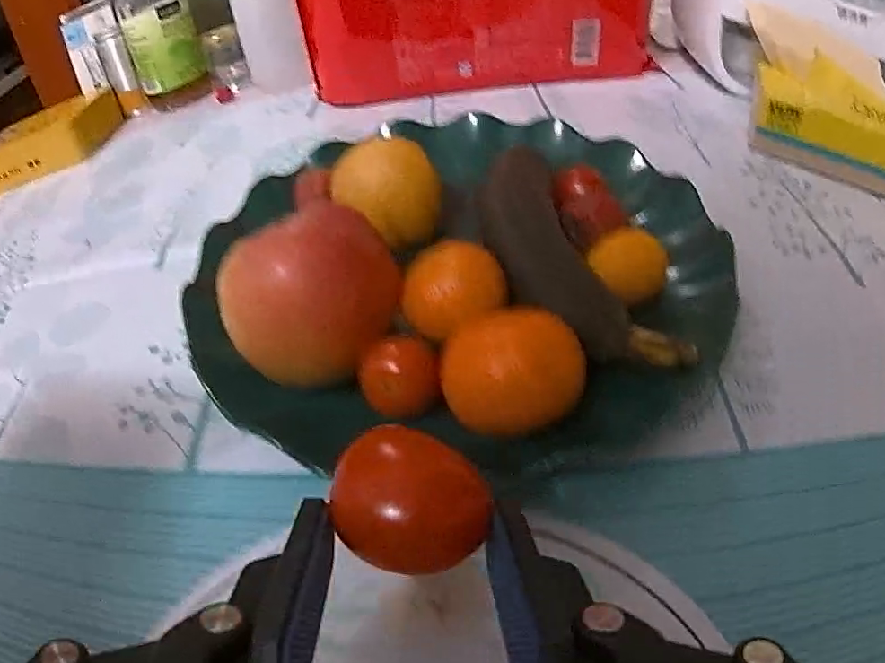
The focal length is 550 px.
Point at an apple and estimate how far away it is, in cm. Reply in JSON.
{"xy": [309, 290], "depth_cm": 17.5}
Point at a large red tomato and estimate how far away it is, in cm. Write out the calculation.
Position in the image: (408, 504)
Edge pixels: (337, 468), (483, 541)
Span in the image = √((483 - 337)² + (541 - 468)²) = 163 px
Actual span ≈ 3.5 cm
Distance from the camera = focal length × actual span / span in the image = 550 × 3.5 / 163 = 11.8 cm
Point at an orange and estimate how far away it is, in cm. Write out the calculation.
Position in the image: (453, 282)
Edge pixels: (403, 313), (495, 259)
Span in the image = √((495 - 403)² + (313 - 259)²) = 107 px
Actual span ≈ 3.8 cm
Distance from the camera = focal length × actual span / span in the image = 550 × 3.8 / 107 = 19.5 cm
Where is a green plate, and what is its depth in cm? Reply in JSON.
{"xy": [628, 398], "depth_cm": 17.2}
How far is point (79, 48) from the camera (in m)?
0.47
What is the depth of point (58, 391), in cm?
23.7
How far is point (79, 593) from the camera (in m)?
0.17
